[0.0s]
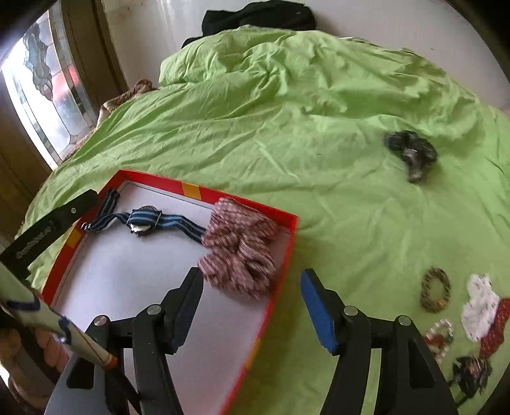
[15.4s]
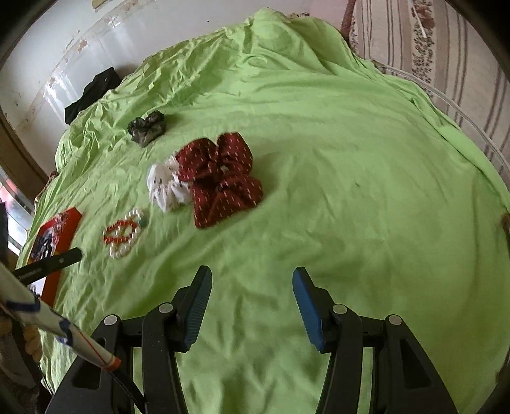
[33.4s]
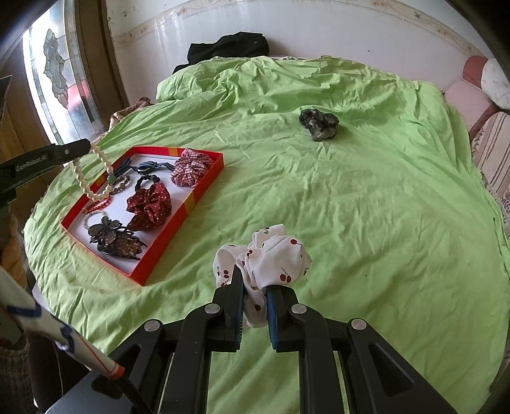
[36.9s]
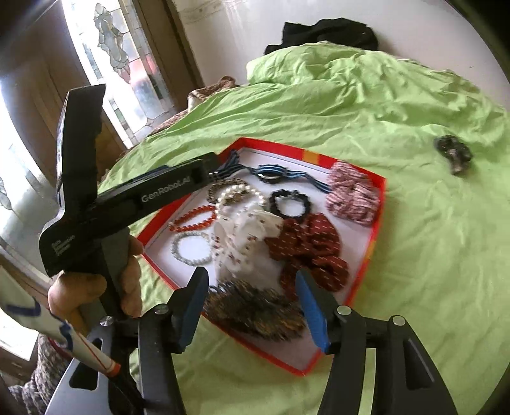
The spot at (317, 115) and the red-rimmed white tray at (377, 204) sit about 31.5 cm from each other.
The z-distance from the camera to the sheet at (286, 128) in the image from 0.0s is 31.6 cm.
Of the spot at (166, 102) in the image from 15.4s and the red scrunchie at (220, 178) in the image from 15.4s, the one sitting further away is the spot at (166, 102) in the image from 15.4s.
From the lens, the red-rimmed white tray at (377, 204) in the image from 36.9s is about 20.5 cm away.
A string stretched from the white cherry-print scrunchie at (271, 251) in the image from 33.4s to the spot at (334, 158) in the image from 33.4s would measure 33.0 cm.
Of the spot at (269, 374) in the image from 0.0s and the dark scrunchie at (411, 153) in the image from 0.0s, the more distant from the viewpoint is the dark scrunchie at (411, 153) in the image from 0.0s.
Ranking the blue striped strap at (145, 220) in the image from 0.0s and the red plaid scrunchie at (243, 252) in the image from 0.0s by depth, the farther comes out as the blue striped strap.
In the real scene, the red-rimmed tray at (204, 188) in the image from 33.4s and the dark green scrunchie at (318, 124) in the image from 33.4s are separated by 29.4 cm, point to point.
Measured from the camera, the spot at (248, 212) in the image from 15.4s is 18.3 cm away.
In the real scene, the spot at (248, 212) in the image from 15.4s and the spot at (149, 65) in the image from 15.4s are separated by 54.6 cm, point to point.
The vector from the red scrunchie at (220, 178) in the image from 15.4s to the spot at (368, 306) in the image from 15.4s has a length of 16.6 cm.
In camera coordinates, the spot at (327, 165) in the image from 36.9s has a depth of 28.3 cm.
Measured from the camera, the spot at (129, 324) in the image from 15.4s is 6.6 cm away.
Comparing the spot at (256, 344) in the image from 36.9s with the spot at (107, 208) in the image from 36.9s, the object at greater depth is the spot at (256, 344) in the image from 36.9s.
